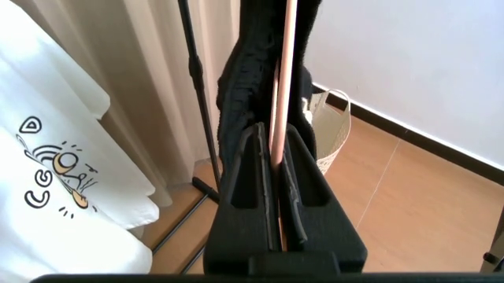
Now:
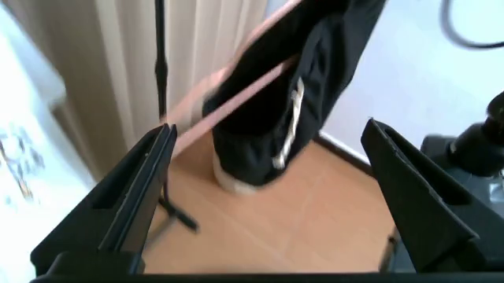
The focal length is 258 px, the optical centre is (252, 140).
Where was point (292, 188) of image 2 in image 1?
[353, 179]
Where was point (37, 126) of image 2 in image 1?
[86, 137]
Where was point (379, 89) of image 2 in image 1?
[458, 55]
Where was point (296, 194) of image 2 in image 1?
[358, 185]
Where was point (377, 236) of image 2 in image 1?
[465, 232]
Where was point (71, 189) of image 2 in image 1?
[127, 193]
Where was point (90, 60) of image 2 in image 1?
[132, 68]
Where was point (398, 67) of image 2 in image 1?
[484, 23]
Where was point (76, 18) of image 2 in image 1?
[113, 29]
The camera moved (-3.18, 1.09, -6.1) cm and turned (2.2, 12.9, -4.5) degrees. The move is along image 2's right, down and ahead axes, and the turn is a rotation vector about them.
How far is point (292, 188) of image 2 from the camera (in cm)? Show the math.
In image 1: (353, 179)
Lens distortion: small
Without the rotation = (353, 179) rotated by (-2.2, -12.9, 4.5) degrees = (287, 192)
Parallax in x = 287 − 292 = -5 px, too small to triangulate
Depth ≈ 149.5 cm
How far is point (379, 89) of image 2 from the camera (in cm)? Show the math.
In image 1: (458, 55)
Lens distortion: small
Without the rotation = (458, 55) rotated by (-2.2, -12.9, 4.5) degrees = (379, 88)
Parallax in y = 88 − 89 = -1 px, too small to triangulate
Depth ≈ 133.0 cm
